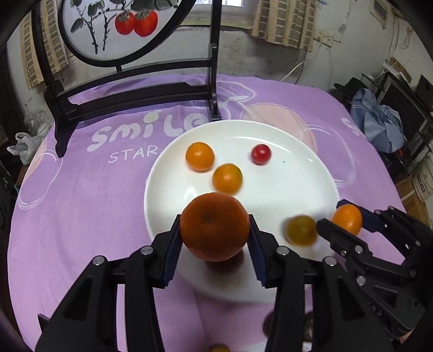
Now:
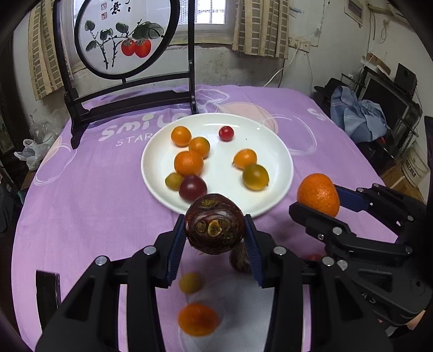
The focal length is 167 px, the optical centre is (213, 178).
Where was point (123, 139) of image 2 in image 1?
[118, 151]
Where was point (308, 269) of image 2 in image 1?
on the gripper
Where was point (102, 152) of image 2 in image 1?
[91, 171]
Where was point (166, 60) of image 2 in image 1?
[174, 43]
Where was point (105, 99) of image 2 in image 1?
[98, 90]
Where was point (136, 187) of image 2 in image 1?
[139, 235]
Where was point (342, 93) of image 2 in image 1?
[364, 96]
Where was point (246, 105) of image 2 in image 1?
[279, 109]
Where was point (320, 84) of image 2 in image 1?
[340, 82]
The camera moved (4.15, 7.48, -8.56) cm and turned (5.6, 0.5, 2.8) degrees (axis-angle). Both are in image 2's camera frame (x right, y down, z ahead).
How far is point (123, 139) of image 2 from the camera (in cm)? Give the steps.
Match in image 1: (118, 151)
Lens distortion: too large to triangulate
Estimated depth ≈ 32.7 cm
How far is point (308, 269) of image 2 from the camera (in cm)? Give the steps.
Match in image 1: it moves with the camera, so can't triangulate
Estimated depth ≈ 6.4 cm
